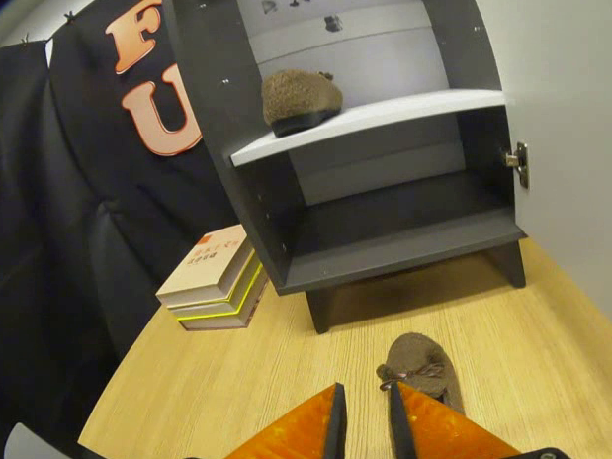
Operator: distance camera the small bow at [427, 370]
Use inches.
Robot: 10.4 inches.
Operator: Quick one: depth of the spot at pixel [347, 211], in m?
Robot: 0.583 metres.
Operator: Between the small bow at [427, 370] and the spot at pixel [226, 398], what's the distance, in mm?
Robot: 290 millimetres.
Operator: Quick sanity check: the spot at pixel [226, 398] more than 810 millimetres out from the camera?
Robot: No.
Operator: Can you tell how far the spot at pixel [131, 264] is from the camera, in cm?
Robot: 96.1 centimetres.
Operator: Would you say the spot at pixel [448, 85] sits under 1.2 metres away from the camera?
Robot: Yes.
